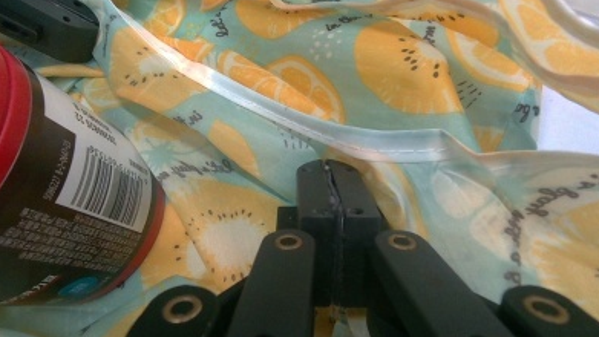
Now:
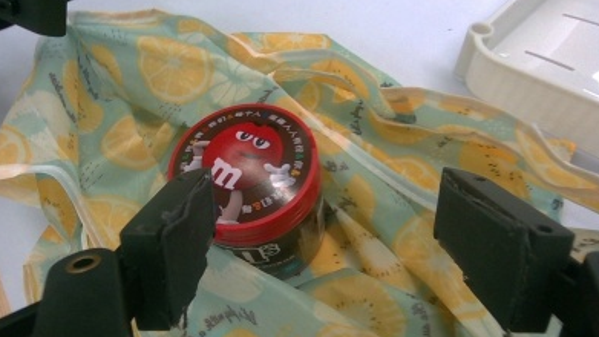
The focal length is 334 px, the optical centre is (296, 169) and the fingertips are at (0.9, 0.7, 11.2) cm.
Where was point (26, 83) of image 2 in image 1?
out of view
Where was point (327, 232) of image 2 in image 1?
[167, 209]
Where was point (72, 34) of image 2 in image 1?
out of view
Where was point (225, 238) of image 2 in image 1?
out of view
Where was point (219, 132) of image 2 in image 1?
out of view
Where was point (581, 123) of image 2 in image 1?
out of view
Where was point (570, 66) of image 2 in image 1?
out of view
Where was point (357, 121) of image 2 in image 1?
[220, 14]
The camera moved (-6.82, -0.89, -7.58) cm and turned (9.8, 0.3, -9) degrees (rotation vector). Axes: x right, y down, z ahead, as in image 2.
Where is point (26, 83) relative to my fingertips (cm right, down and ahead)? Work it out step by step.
Match in image 1: out of view, so can't triangulate
Depth ≈ 17.9 cm
Right of the camera ≈ -14.6 cm
Down from the camera ≈ -4.7 cm
Offset = (right, down, depth) - fingertips = (-14.6, -4.7, 17.9) - (0.9, 0.7, 11.2) = (-15.5, -5.4, 6.7) cm
Would closing now pinch that exact spot? no
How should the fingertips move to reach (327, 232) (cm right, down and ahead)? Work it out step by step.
Match in image 1: (167, 209)
Lens distortion: small
Corrected for the turn = (167, 209) rotated by (-9.8, -0.3, 9) degrees = (152, 247)
Parallax in x = 152 - 327 = -175 px
Pixels from centre = 152 - 296 = -144 px
Depth = (focal length * move right - pixels from centre * move ahead) / parallax = (334 * (-6.82) - (-144) * (-7.58)) / (-175) = (-2277.88 - 1091.52) / (-175) = -3369.4 / (-175) = 19.3 cm
Right of the camera = (x - centre x) * depth / focal length = (327 - 296) * 19.3 / 334 = 1.8 cm
Down from the camera = (y - centre y) * depth / focal length = (232 - 169) * 19.3 / 334 = 3.6 cm
Offset = (right, down, depth) - fingertips = (1.8, 3.6, 19.3) - (0.9, 0.7, 11.2) = (0.9, 2.9, 8.1) cm
Would closing now pinch that exact spot? no
